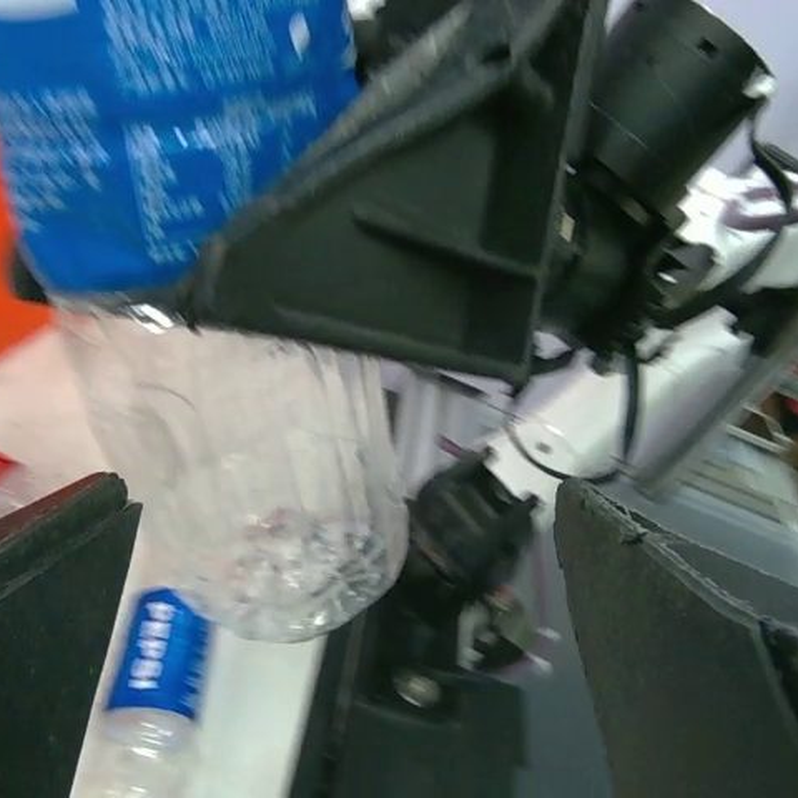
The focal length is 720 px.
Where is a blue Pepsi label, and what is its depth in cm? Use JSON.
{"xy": [168, 632], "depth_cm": 42.9}
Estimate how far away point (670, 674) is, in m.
0.092
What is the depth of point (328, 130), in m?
0.130
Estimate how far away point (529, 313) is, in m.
0.155
